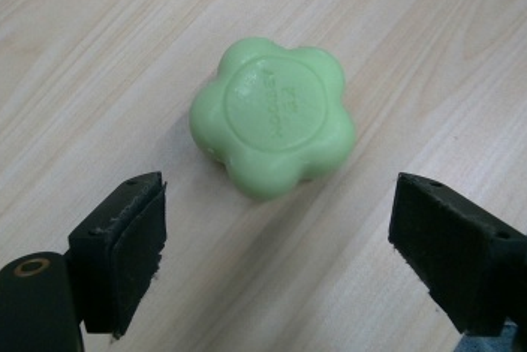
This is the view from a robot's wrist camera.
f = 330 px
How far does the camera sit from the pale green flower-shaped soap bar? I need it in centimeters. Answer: 11.8cm
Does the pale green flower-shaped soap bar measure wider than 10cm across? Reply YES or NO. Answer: NO
